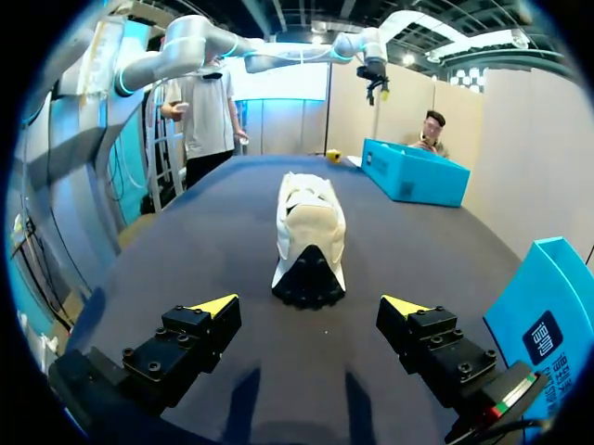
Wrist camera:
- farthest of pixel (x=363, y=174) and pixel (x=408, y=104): pixel (x=408, y=104)
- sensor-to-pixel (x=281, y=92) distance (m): 1.570
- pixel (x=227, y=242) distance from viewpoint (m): 0.326
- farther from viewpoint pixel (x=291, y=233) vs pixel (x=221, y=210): pixel (x=221, y=210)
